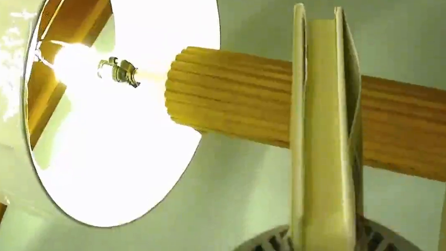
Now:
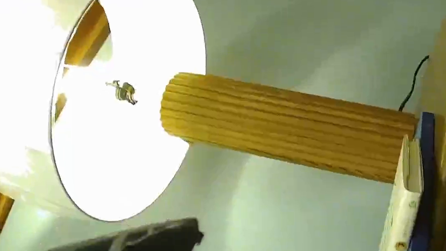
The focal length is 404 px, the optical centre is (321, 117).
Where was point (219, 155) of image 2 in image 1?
[236, 148]
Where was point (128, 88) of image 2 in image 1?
[128, 66]
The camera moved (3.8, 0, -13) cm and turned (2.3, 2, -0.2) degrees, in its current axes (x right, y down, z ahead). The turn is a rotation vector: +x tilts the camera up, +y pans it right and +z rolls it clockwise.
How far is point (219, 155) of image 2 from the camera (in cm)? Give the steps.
Same point in image 1: (236, 148)
Lens distortion: small
Corrected for the turn = (236, 148) rotated by (-2.3, -2, 0.2) degrees = (221, 164)
Shift in y = 164 - 155 = 9 px, too small to triangulate
Estimated depth ~ 104.1 cm
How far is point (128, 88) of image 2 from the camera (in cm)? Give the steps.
Same point in image 1: (128, 66)
Lens distortion: too large to triangulate
Estimated depth ~ 71.6 cm
